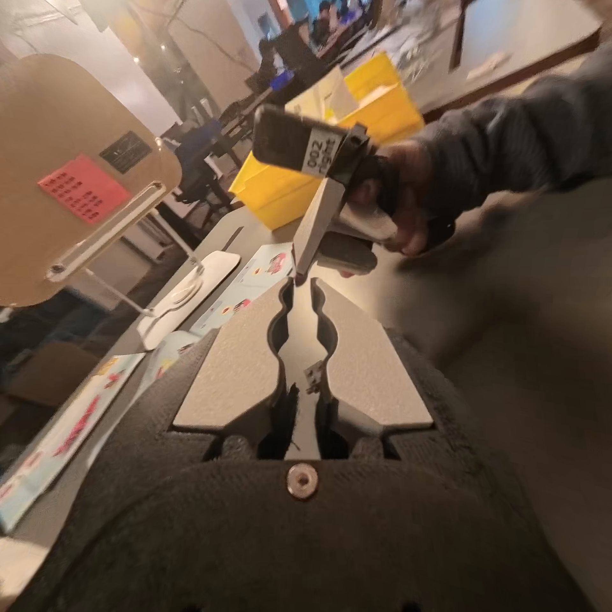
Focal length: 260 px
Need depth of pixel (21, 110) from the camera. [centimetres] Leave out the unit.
35.3
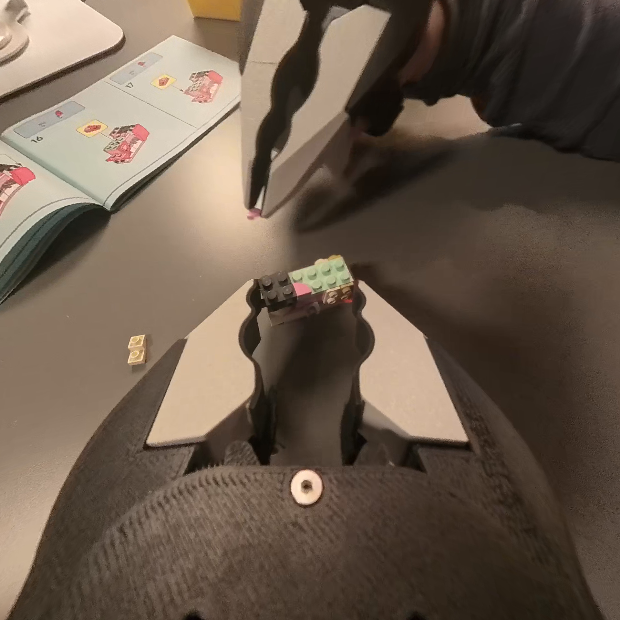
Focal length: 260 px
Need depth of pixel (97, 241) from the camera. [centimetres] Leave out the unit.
18.1
